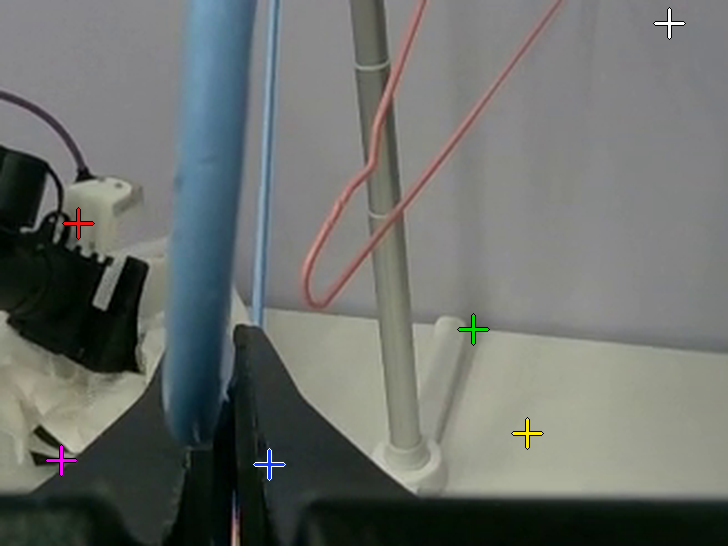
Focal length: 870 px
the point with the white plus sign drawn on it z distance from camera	25.9 in
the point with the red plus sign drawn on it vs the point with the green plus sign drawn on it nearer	The point with the red plus sign drawn on it
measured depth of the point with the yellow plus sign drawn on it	29.6 in
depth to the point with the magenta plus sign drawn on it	30.9 in
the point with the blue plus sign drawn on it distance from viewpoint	3.4 in
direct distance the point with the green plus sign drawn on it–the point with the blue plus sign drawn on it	31.5 in
